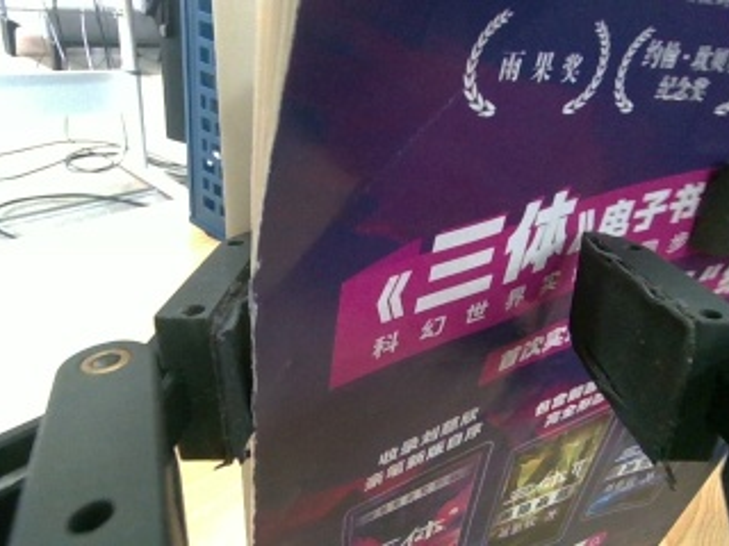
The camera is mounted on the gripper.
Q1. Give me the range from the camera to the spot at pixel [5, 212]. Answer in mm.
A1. In camera coordinates, the spot at pixel [5, 212] has a depth of 1564 mm.

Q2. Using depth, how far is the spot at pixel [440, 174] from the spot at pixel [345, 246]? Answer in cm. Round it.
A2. Measured in 3D, the distance from the spot at pixel [440, 174] to the spot at pixel [345, 246] is 2 cm.

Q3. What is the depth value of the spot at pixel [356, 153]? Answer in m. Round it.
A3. The spot at pixel [356, 153] has a depth from the camera of 0.08 m.

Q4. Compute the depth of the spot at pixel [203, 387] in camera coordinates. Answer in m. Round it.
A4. The distance between the lens and the spot at pixel [203, 387] is 0.08 m.

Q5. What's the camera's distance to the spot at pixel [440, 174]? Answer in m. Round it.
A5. The spot at pixel [440, 174] has a depth from the camera of 0.08 m.

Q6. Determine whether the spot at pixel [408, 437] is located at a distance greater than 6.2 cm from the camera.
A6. yes

